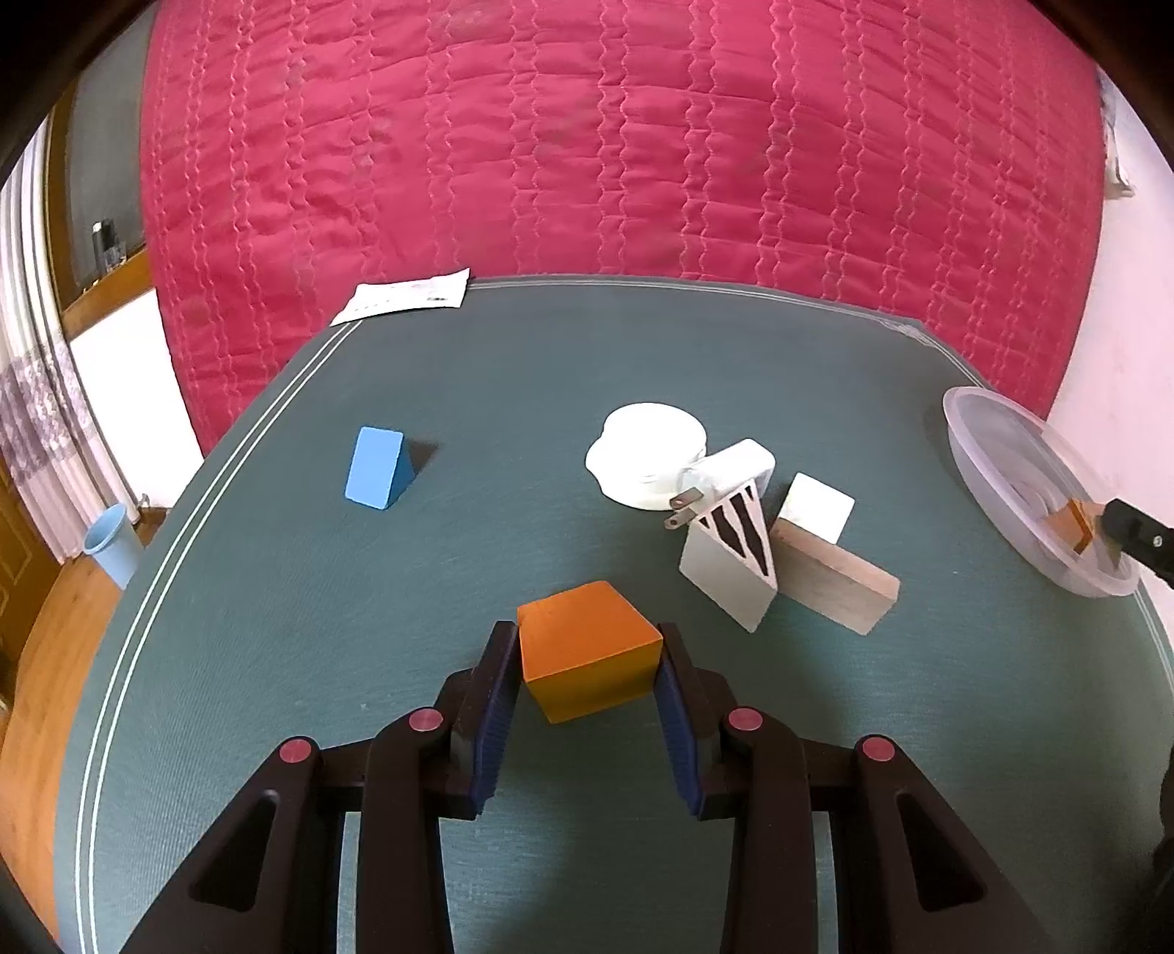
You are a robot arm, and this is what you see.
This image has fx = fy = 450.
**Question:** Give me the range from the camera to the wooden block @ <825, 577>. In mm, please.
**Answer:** Depth: 154 millimetres.

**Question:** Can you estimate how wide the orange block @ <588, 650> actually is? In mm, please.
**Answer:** Around 32 millimetres across.

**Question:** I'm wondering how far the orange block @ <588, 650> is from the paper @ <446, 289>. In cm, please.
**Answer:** It's about 45.7 centimetres.

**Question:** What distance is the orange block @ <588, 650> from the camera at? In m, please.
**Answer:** About 0.100 metres.

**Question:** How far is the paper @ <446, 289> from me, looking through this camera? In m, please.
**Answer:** About 0.429 metres from the camera.

